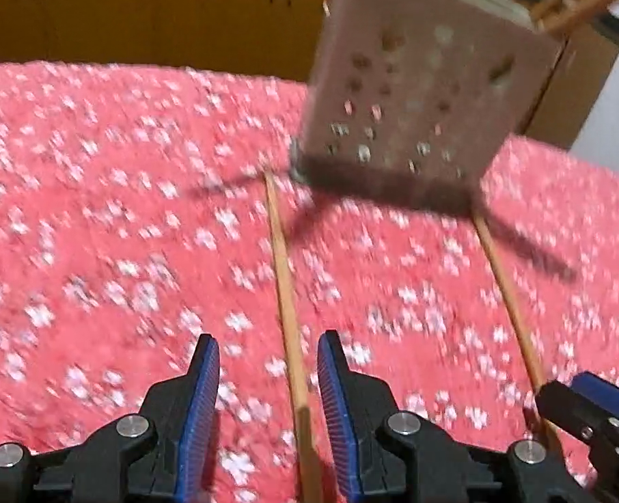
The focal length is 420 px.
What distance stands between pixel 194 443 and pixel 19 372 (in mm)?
114

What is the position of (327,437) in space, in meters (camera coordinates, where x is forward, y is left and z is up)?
(0.161, -0.009, -0.076)

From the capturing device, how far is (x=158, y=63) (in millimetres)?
1237

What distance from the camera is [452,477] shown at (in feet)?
0.214

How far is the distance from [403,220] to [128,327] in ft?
0.593

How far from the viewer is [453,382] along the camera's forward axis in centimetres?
19.3

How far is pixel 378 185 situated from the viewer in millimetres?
271

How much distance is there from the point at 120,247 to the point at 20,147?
0.394 ft

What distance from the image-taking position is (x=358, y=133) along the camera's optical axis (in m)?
0.243

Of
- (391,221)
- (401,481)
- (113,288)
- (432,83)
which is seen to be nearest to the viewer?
(401,481)

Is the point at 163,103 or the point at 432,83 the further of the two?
the point at 163,103

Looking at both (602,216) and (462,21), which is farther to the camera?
(602,216)

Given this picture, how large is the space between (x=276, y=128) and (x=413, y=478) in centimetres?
27.7

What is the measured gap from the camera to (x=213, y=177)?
25.3 centimetres

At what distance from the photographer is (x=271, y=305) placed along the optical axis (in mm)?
199

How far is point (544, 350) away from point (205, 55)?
1.335 m

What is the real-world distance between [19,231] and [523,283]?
1.013ft

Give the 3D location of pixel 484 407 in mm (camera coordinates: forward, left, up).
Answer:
(187, -88, -77)

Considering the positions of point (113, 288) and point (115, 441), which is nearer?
point (115, 441)

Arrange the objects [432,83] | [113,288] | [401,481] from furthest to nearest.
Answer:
[432,83] > [113,288] > [401,481]

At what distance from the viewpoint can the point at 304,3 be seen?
3.849 ft

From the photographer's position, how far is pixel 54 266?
17.9cm

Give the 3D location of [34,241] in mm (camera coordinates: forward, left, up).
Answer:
(185, 142, 4)
